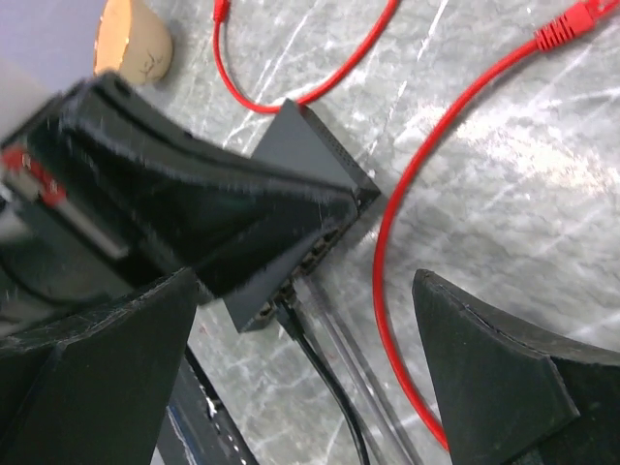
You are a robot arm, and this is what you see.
Work out how far the gripper fingertips are from the red plug at [579, 18]. Give it in inches. 6.7 in.
